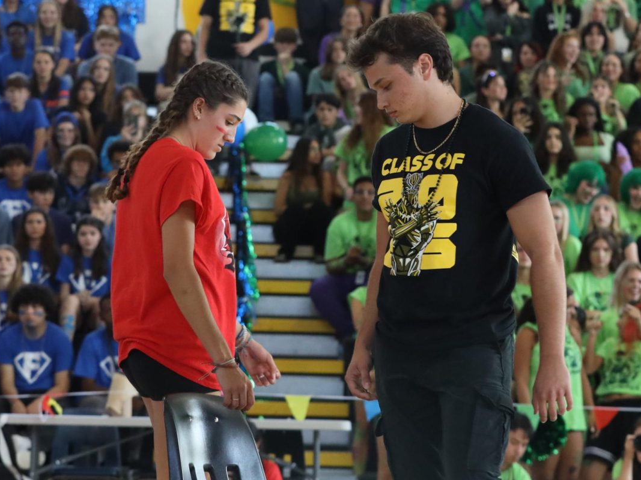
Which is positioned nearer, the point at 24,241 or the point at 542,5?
the point at 24,241

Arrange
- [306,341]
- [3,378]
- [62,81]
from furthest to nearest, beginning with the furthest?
[62,81]
[306,341]
[3,378]

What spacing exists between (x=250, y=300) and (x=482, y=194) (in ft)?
32.5

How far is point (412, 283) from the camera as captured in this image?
571 cm

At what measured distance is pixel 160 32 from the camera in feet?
76.8

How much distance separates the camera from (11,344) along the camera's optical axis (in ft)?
43.9

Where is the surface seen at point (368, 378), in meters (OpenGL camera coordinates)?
(0.14, -0.41, -6.15)

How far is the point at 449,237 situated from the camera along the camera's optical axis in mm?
5622

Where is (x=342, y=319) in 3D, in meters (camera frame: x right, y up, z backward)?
(0.16, -0.58, -15.07)

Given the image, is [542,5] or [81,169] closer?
[81,169]

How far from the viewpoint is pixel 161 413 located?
571 centimetres

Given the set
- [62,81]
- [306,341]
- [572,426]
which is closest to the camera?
[572,426]

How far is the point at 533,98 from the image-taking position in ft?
58.2

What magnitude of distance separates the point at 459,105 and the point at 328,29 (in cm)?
1584

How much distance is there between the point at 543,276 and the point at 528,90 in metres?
13.2

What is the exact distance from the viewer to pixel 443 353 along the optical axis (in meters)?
5.61

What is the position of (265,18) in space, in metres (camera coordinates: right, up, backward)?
(-0.52, 2.08, -19.35)

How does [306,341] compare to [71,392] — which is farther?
[306,341]

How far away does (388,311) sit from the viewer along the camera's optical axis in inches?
230

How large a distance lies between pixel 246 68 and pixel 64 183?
8.31ft

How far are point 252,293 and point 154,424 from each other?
9.61 meters

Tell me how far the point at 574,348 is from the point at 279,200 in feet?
15.9

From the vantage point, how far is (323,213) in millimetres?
16407
